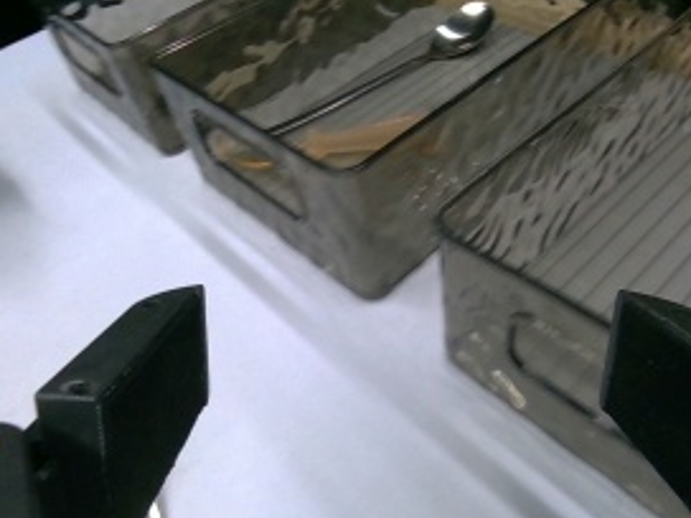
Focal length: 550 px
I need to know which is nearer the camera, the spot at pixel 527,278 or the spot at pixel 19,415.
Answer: The spot at pixel 527,278
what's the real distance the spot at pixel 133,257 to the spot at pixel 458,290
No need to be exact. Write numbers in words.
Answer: Nineteen centimetres
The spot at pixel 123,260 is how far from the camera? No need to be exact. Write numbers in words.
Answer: Thirty centimetres
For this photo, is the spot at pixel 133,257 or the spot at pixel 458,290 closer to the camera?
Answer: The spot at pixel 458,290
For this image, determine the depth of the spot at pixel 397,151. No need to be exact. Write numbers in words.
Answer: Twenty-one centimetres
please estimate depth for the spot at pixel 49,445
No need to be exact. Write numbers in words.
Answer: Six centimetres
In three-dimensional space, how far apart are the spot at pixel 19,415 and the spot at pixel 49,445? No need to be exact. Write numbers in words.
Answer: Twenty-one centimetres
